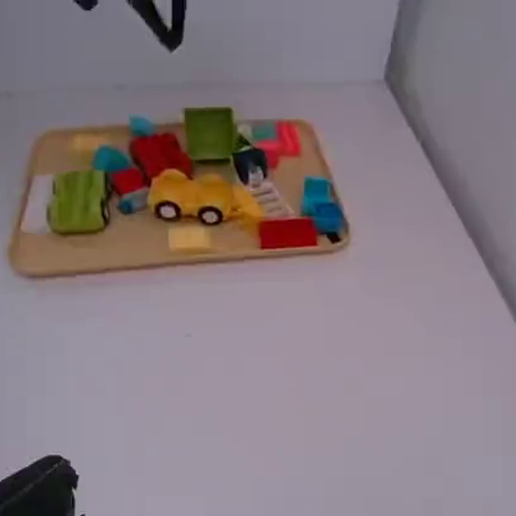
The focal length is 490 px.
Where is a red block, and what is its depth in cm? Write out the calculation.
Location: (294, 232)
Edges: (260, 235), (315, 231)
Apparent size = √((315 - 260)² + (235 - 231)²) = 55 px
Actual size ≈ 6.4 cm
Distance from the camera = focal length × actual size / apparent size = 490 × 6.4 / 55 = 57.0 cm
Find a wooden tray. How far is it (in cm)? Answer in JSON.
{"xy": [134, 242], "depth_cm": 55.0}
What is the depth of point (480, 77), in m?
0.595
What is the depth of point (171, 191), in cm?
56.5
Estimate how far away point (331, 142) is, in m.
0.713
